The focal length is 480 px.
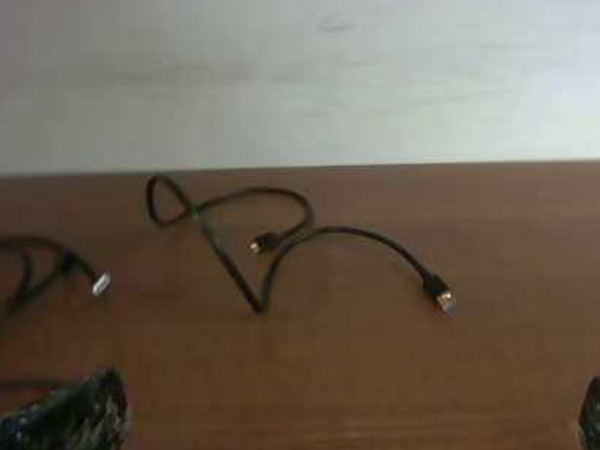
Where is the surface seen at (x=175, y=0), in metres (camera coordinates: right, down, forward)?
(-0.137, -0.250, 0.552)

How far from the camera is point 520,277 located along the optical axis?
385mm

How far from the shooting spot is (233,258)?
45.9 centimetres

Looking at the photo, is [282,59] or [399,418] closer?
[399,418]

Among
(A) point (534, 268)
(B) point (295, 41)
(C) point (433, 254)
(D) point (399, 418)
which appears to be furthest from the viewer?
(B) point (295, 41)

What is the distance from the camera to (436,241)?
0.45 meters

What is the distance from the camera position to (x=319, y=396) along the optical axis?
12.08 inches

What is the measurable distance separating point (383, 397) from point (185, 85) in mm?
451

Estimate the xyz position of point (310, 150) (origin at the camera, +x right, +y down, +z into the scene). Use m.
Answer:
(0.015, -0.096, 0.620)

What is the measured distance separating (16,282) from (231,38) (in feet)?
1.10

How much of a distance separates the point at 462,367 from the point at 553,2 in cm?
42.4

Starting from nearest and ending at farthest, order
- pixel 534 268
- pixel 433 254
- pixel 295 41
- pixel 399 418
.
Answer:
1. pixel 399 418
2. pixel 534 268
3. pixel 433 254
4. pixel 295 41

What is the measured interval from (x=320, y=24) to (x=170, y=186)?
0.26 m

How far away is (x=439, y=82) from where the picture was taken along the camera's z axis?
55.4 centimetres

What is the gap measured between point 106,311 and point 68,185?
0.30 meters

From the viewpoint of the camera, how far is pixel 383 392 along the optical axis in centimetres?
30.3

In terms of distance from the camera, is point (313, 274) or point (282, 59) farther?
point (282, 59)

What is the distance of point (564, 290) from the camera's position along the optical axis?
36.3cm

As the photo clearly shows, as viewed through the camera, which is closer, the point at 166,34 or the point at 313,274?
the point at 313,274

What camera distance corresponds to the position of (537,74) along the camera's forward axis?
531mm

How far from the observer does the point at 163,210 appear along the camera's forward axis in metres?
0.56

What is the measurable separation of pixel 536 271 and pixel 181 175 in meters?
0.45

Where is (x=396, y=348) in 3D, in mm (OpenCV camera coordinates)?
(70, 88, 335)
